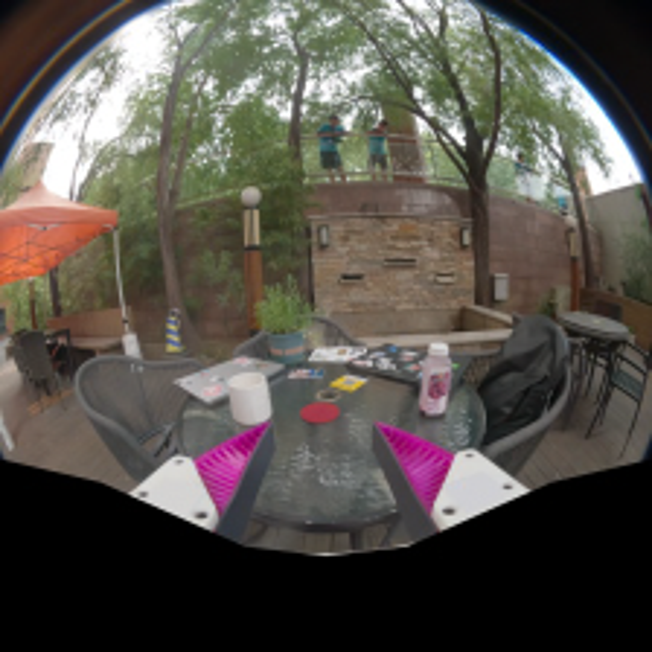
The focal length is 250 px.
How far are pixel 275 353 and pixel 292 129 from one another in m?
3.344

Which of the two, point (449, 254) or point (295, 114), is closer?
point (295, 114)

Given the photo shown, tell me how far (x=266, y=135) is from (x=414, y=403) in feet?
11.994

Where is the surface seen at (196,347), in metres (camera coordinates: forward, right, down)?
(3.116, -1.776, 0.315)

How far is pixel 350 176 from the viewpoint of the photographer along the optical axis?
127.39 inches

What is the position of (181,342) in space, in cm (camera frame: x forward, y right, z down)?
(297.4, -193.0, 23.1)

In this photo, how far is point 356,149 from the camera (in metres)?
3.129

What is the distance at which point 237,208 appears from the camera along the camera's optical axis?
2.814m

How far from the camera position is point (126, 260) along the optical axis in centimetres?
273.5

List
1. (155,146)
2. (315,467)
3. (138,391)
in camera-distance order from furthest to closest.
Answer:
(155,146) → (138,391) → (315,467)

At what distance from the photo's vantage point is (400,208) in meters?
3.352

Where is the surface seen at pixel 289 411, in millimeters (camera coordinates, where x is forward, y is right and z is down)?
(572, -90, 206)

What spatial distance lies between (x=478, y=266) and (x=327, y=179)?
274.2 cm

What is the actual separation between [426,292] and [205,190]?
139.12 inches

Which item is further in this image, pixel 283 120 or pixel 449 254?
pixel 449 254

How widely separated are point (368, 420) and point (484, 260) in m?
4.019

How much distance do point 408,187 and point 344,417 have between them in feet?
12.293

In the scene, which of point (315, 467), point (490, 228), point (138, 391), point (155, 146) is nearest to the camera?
point (315, 467)

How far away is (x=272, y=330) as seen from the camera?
88.4cm

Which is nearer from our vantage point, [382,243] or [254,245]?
[254,245]

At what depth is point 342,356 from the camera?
0.923 meters

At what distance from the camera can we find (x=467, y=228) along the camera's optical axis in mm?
3442

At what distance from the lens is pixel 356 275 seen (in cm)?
349.7
